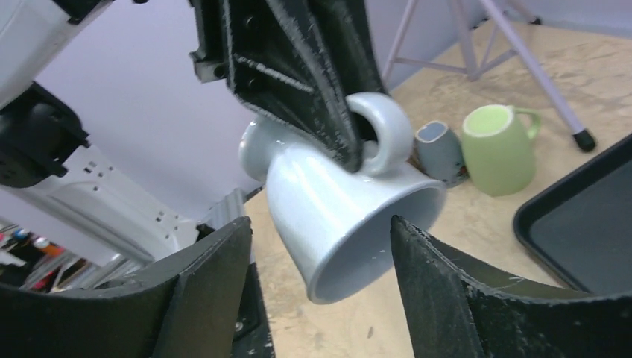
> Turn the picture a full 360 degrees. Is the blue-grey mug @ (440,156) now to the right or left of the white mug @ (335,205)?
Right.
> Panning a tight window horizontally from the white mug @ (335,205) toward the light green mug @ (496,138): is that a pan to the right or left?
Right.
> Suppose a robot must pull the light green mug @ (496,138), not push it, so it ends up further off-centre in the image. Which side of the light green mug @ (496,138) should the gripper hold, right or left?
Right.
